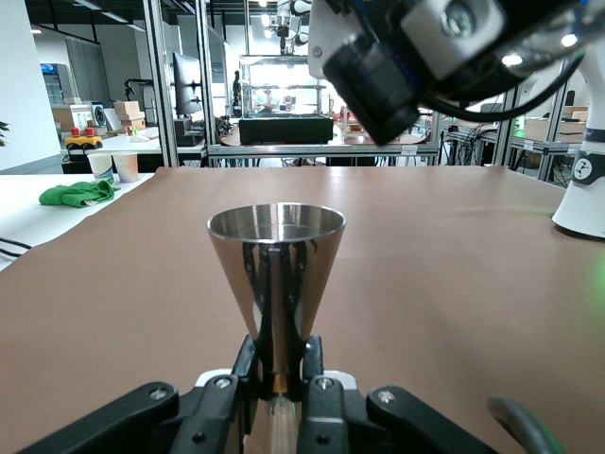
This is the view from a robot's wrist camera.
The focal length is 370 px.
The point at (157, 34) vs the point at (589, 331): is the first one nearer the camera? No
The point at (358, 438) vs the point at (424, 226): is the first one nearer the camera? Yes
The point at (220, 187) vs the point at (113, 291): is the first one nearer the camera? No
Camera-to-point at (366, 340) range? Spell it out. Thirty-nine centimetres
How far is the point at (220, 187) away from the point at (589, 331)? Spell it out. Eighty-six centimetres
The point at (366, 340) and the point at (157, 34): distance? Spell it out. One hundred fourteen centimetres
